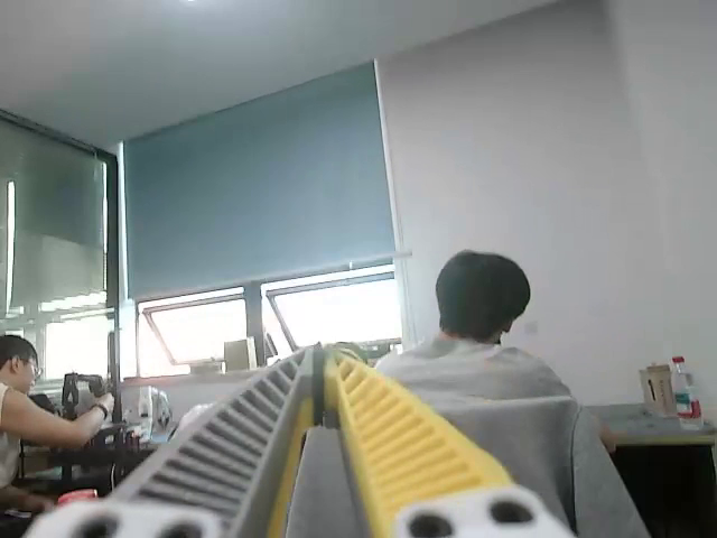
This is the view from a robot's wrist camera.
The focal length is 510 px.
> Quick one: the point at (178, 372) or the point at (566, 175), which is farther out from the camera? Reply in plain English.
Between the point at (178, 372) and the point at (566, 175), the one that lies farther from the camera is the point at (178, 372).
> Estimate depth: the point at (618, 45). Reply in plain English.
The point at (618, 45) appears at a camera distance of 2.20 m.
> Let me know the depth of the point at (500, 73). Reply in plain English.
The picture puts the point at (500, 73) at a depth of 2.39 m.
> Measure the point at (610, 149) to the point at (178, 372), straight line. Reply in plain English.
Measured in 3D, the distance from the point at (610, 149) to the point at (178, 372) is 2.50 m.
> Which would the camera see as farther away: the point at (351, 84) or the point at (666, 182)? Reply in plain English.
When the point at (351, 84) and the point at (666, 182) are compared by camera distance, the farther is the point at (351, 84).
